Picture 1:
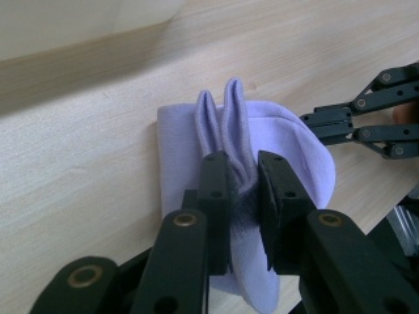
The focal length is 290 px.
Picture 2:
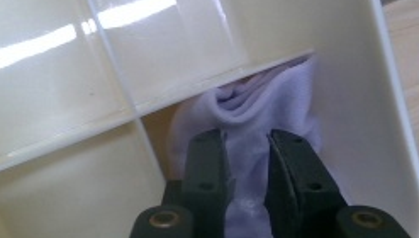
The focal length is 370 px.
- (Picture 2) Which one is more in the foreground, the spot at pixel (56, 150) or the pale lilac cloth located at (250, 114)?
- The pale lilac cloth located at (250, 114).
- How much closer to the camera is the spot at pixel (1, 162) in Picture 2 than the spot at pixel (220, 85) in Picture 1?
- 6.3 cm.
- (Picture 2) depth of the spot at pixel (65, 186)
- Approx. 14.0 cm.
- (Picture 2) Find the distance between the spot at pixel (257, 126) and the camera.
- Approx. 9.9 cm.
